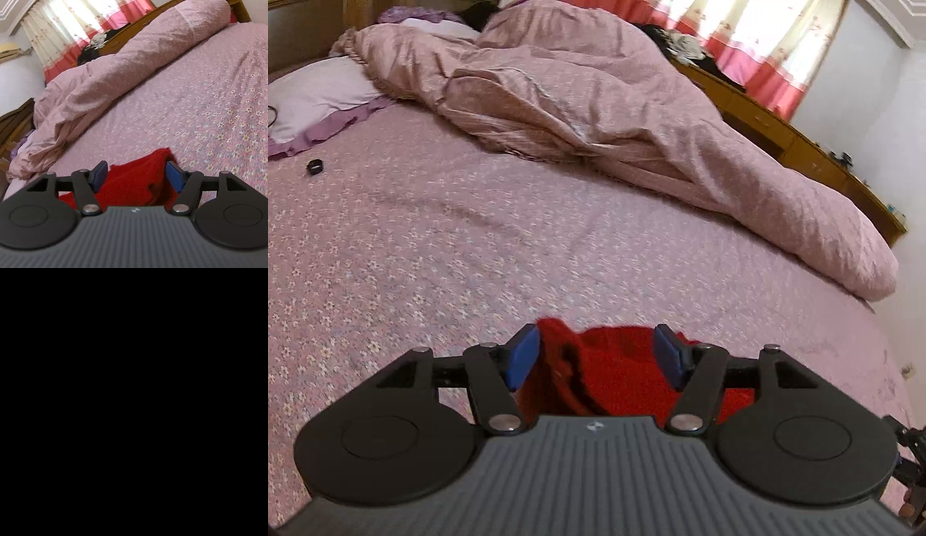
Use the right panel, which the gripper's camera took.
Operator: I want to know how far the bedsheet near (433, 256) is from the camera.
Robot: ~30.2 cm.
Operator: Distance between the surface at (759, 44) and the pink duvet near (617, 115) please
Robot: ~227.2 cm.
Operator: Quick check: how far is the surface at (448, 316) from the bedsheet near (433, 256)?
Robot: ~8.2 cm.
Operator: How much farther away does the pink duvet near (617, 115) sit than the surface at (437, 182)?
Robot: ~14.5 cm.
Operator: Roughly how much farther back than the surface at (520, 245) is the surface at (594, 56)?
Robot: ~44.2 cm.
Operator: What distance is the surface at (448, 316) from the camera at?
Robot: ~25.8 cm.
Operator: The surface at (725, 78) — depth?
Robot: ~194.1 cm.
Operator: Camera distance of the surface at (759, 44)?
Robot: ~175.8 cm.
